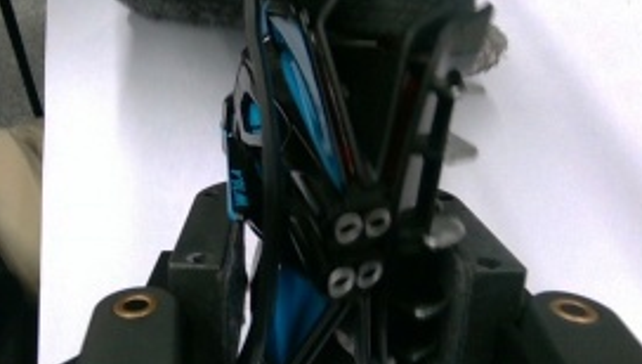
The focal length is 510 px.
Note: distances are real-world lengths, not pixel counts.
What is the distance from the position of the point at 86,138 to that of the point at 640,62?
24.4 centimetres

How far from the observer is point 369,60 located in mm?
74

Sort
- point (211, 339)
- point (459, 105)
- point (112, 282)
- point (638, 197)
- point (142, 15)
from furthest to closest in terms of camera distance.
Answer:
point (142, 15) → point (459, 105) → point (638, 197) → point (112, 282) → point (211, 339)

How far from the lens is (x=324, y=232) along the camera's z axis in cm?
7.3

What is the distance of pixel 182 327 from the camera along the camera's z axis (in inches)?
2.69

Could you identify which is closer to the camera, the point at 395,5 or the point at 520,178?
the point at 395,5

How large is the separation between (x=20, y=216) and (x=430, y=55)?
305 millimetres

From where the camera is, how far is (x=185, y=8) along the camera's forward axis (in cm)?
23.5

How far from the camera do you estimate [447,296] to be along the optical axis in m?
0.079

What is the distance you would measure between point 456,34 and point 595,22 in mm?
217

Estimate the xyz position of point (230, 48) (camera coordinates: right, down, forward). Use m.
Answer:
(-0.043, -0.063, 0.239)

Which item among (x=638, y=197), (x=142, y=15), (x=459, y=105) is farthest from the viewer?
(x=142, y=15)

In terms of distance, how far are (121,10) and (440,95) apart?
22.8cm

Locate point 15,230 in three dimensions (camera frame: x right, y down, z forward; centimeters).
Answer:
(-18.6, 3.0, 29.5)

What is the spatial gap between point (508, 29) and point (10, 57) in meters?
1.273

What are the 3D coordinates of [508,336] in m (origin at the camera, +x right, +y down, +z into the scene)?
(0.025, 0.021, 0.073)

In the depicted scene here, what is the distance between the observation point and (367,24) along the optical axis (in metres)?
0.074

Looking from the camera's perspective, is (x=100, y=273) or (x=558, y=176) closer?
(x=100, y=273)

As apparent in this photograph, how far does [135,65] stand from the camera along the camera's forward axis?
0.232 meters

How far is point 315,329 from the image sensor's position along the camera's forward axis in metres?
0.078

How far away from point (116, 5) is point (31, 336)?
0.578ft

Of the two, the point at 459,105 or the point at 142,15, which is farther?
the point at 142,15

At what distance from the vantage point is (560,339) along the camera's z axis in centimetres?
6.6
